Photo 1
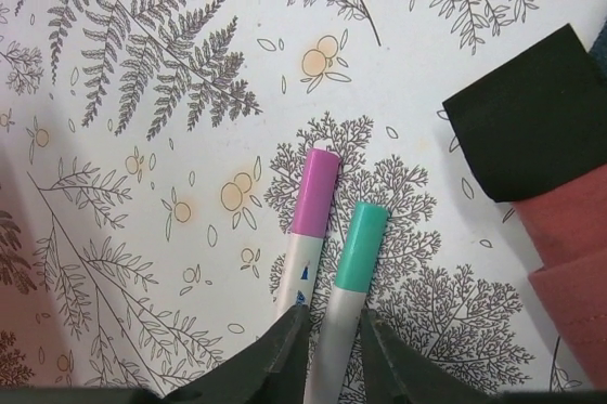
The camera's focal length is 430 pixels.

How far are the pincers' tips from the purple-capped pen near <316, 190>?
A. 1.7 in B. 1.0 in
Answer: A
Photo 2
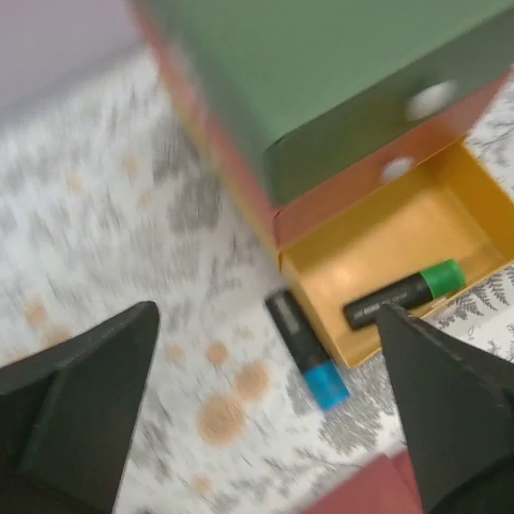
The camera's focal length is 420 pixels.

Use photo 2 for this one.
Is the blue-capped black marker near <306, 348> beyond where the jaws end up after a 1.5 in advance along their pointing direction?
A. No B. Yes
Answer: B
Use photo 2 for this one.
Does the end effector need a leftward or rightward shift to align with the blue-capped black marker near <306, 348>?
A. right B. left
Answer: A
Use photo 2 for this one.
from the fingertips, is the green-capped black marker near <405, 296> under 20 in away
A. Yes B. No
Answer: A
